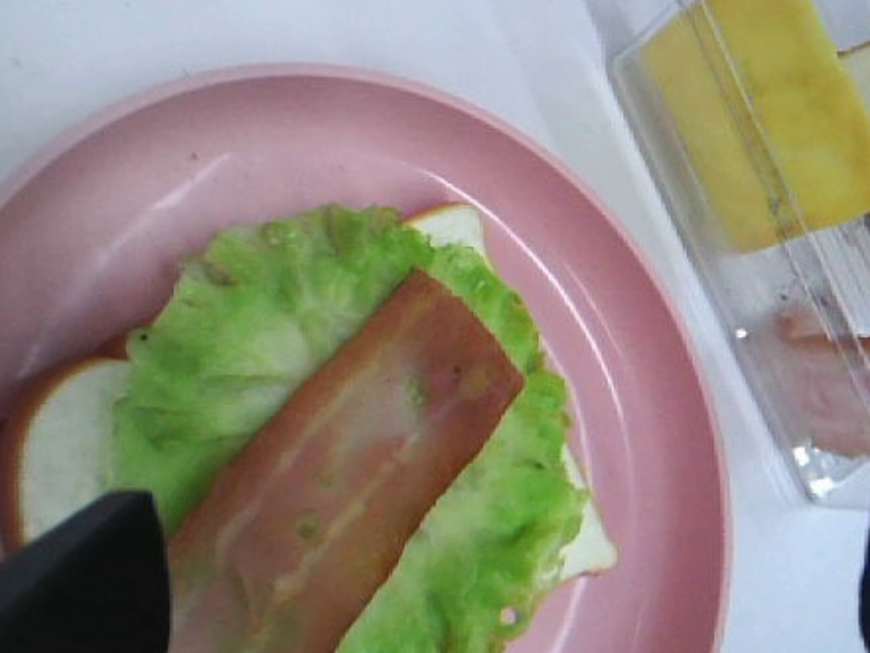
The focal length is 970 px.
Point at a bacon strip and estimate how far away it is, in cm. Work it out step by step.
Pixel: (330, 509)
Endpoints: (214, 485), (372, 596)
Size in the image = sqrt((372 - 214)^2 + (596 - 485)^2) = 193 px
Physical size: about 4.4 cm
Depth = focal length * physical size / size in the image = 970 * 4.4 / 193 = 22.1 cm
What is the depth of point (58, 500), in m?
0.195
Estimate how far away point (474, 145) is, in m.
0.266
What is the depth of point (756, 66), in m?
0.290
